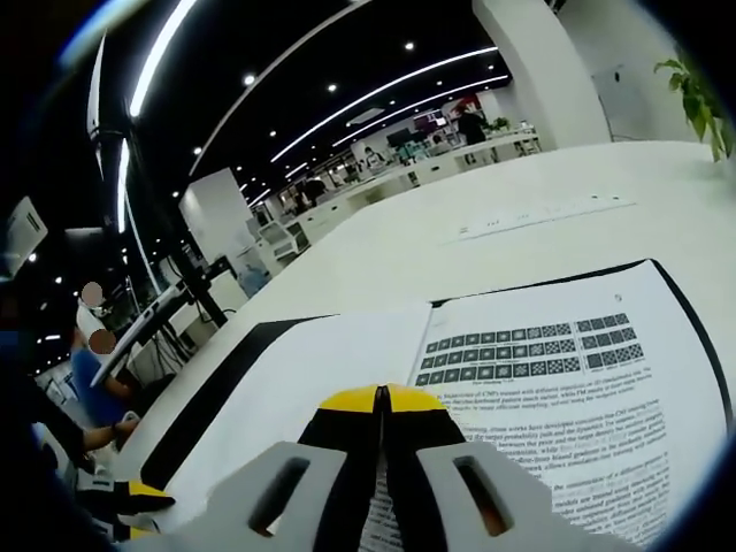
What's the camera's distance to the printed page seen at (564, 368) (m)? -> Around 0.09 metres.
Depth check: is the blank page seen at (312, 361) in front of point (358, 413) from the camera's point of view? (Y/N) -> N.
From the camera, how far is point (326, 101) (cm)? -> It's 382 centimetres away.
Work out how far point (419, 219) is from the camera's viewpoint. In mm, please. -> Maybe 463 millimetres.
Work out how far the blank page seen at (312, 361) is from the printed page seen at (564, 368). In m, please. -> approx 0.19 metres
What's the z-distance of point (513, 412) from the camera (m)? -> Close to 0.08 metres.
